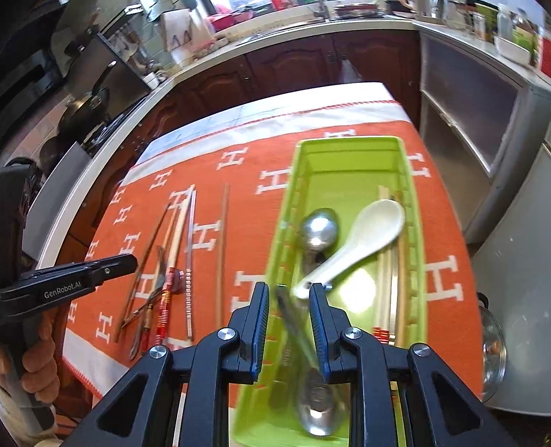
Query: Need depth of the spot at (401, 148) from the camera. Answer in millimetres.
Result: 203
Query: Kindly provide the distance between the spot at (377, 245) and the spot at (361, 184). Answer in millimetres.
Result: 90
Query: Which one is more distant from the lens: the spot at (340, 374) or the spot at (205, 324)?
Result: spot at (205, 324)
Query: How far away from the viewer does the spot at (361, 184) sit (millimetres)?
Result: 248
